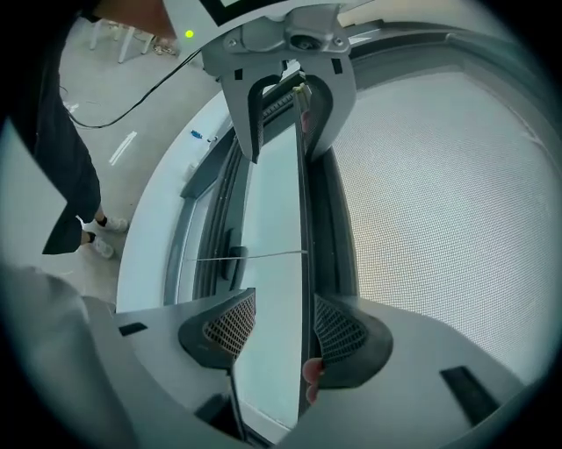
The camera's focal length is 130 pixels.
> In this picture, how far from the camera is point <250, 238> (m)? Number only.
0.299
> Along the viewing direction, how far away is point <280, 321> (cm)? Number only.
18.9
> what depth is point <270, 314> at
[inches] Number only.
8.0
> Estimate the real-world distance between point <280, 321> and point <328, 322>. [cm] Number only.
16.2
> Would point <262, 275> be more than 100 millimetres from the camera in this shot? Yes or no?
yes
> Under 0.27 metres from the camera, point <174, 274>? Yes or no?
no
